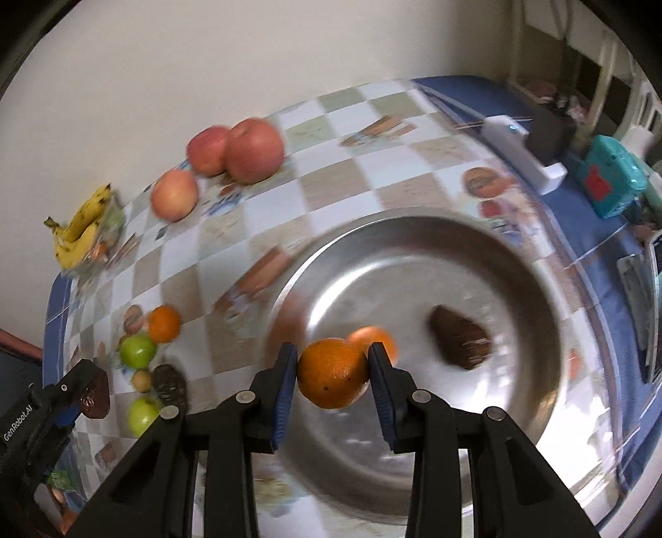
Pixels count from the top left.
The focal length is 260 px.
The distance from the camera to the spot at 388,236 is 196 mm.
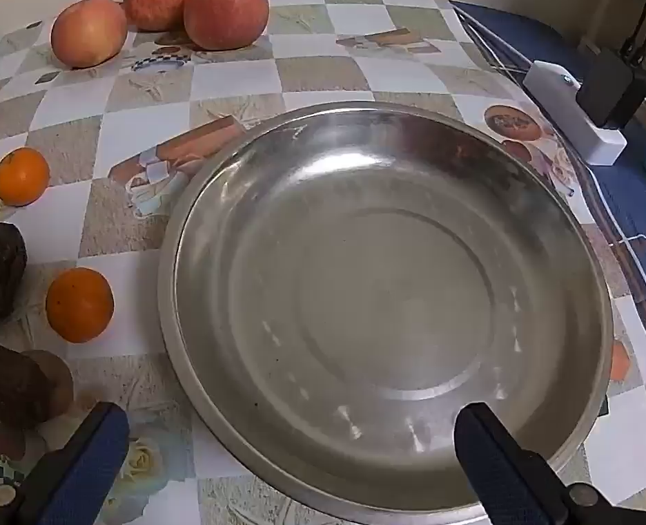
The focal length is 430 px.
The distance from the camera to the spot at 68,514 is 63 mm.
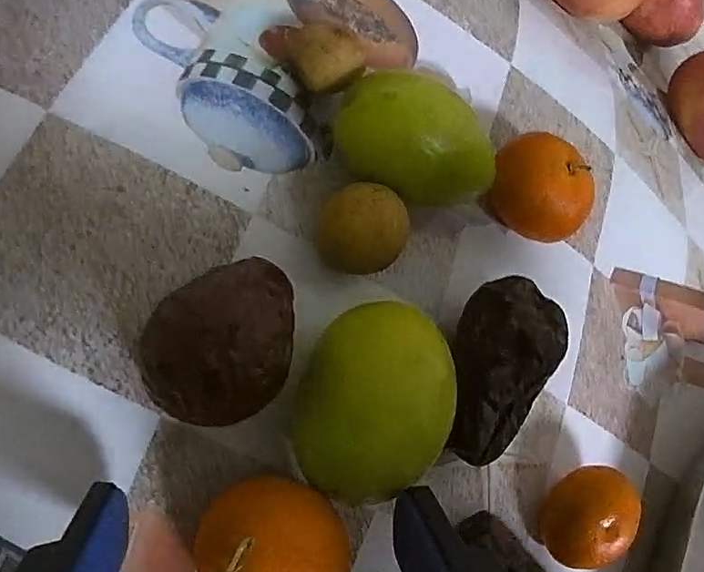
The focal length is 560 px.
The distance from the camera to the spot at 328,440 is 116 mm.
